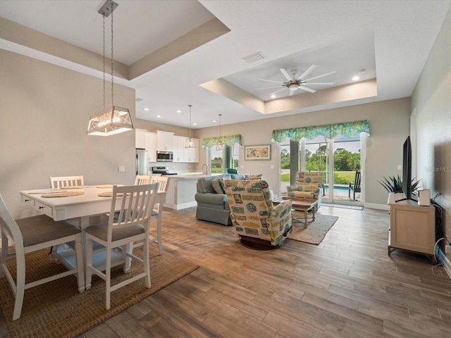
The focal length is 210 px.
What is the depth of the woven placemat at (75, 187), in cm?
298.1
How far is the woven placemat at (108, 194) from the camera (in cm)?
226.3
